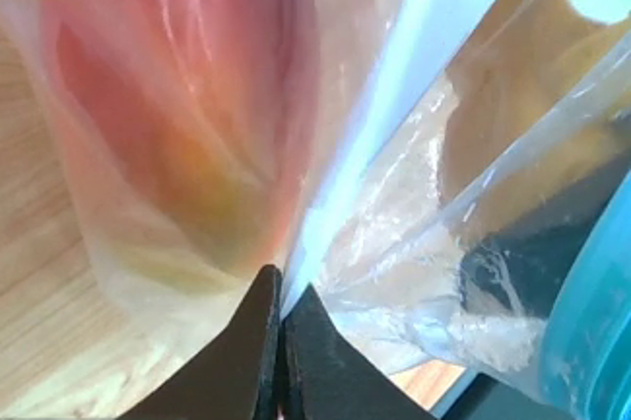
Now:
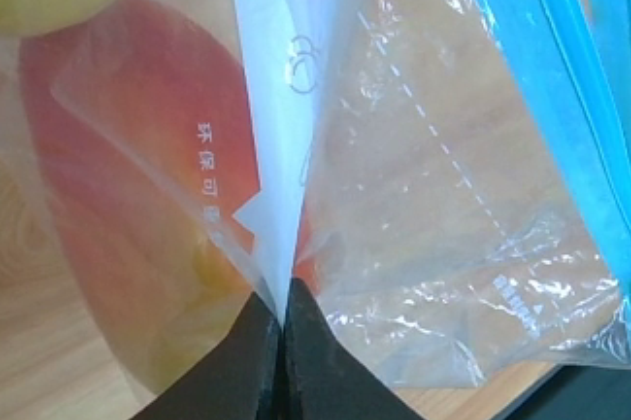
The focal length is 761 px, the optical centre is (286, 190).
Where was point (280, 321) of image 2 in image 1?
on the gripper
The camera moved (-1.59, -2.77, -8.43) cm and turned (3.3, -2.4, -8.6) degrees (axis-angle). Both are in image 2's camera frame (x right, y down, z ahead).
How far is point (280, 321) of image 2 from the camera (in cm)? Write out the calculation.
In image 1: it moves with the camera, so can't triangulate
Depth by eye ≈ 11.7 cm
